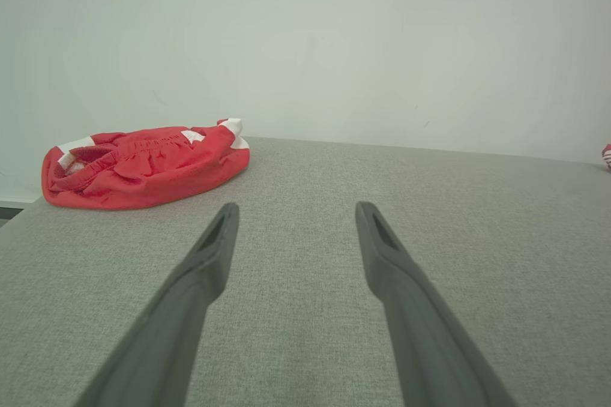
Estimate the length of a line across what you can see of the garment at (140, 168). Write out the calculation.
Physical size ≈ 24.9 cm
Opposite edges: (42, 179), (249, 156)
Size in the image = √((249 - 42)² + (179 - 156)²) = 208 px
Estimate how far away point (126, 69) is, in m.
0.60
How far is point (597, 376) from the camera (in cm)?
18.4
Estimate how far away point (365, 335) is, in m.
0.20
